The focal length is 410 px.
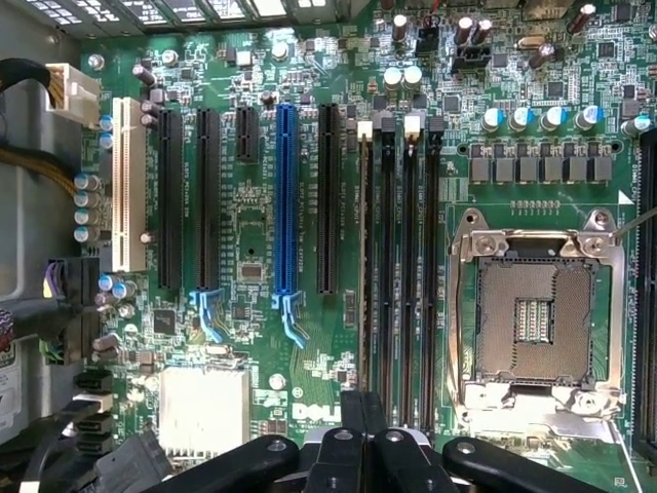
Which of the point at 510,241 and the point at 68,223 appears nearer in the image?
the point at 510,241

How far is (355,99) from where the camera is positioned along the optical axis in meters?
0.196

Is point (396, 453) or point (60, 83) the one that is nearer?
point (396, 453)

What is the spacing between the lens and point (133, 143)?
0.199m

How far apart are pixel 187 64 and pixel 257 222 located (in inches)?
3.55

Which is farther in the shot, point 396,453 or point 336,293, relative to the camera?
point 336,293

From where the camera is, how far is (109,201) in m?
0.214

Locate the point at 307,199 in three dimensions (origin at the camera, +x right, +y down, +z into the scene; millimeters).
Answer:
(-10, -26, 201)

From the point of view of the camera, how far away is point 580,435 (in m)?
0.172

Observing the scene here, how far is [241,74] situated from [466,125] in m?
0.114

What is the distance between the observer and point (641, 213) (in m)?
0.178

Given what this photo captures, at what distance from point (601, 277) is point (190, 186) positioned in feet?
0.665

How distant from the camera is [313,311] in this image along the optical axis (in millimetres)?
202

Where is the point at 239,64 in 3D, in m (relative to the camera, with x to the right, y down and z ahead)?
(-0.044, -0.094, 0.202)

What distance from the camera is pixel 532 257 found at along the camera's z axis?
0.186m

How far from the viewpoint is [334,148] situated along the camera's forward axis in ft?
0.628

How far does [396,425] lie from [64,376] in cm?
17.5

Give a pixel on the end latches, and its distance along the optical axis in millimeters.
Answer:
(363, 130), 177 millimeters

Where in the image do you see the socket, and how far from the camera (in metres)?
[535, 318], 0.186 metres
